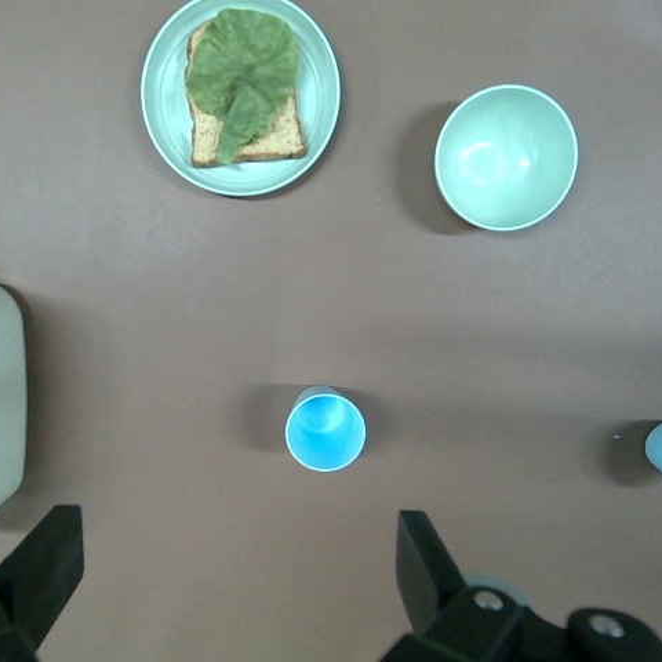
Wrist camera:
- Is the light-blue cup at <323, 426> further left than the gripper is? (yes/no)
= no
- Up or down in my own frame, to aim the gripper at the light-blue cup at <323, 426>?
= down
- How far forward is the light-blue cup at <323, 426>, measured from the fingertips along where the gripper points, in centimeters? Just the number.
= 42.6
